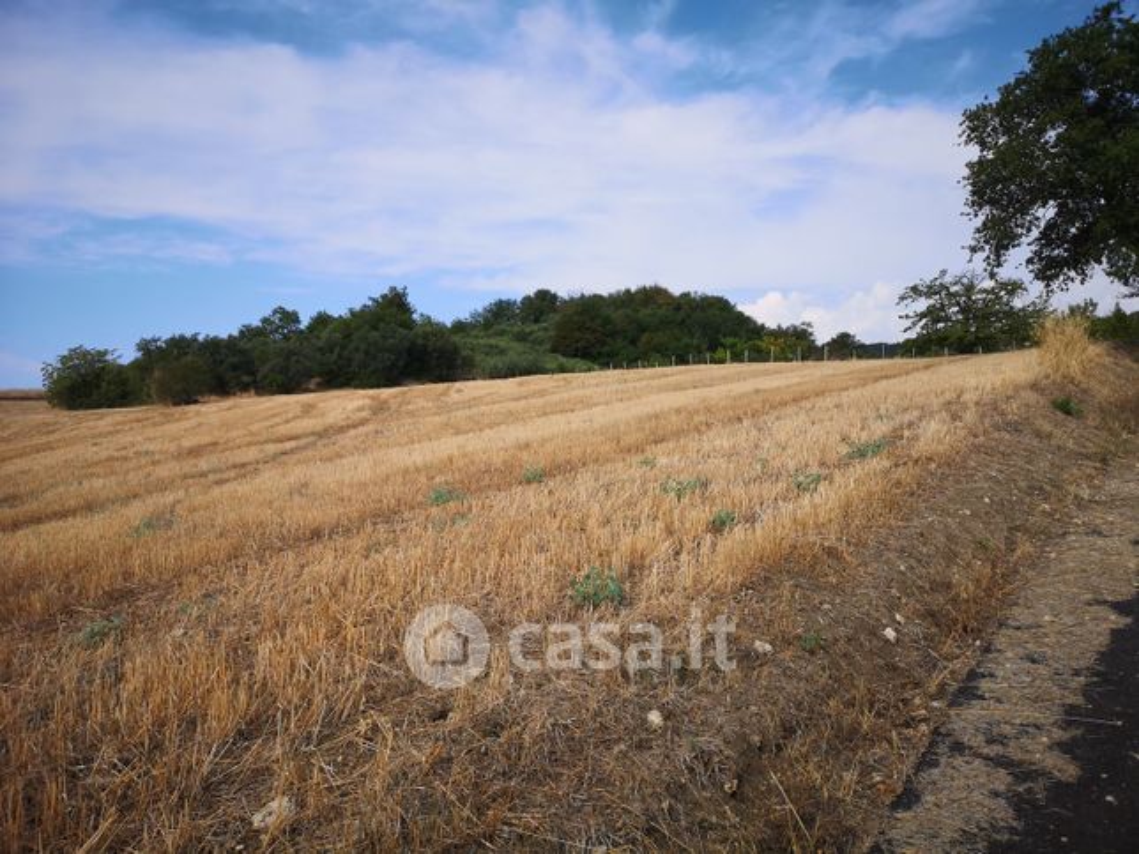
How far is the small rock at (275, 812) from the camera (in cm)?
303.3
